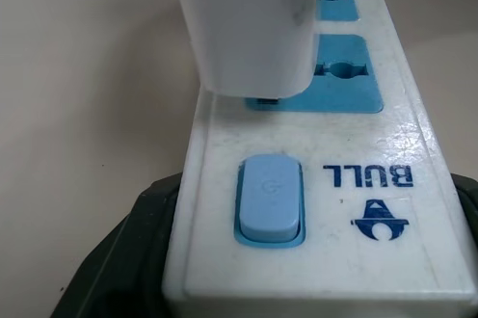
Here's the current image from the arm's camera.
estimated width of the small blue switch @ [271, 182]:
1.2 centimeters
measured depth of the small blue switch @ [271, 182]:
7.6 centimeters
